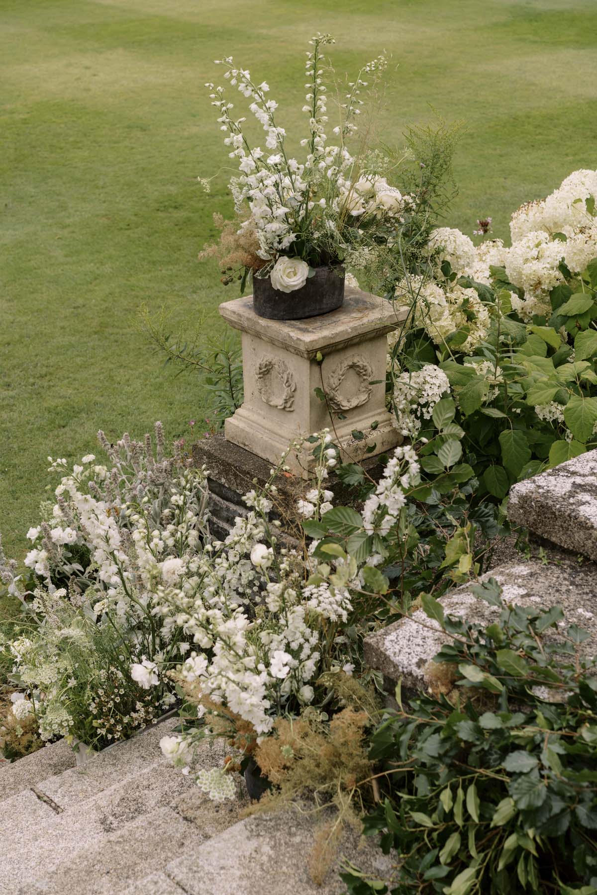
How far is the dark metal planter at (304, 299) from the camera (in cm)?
325.6
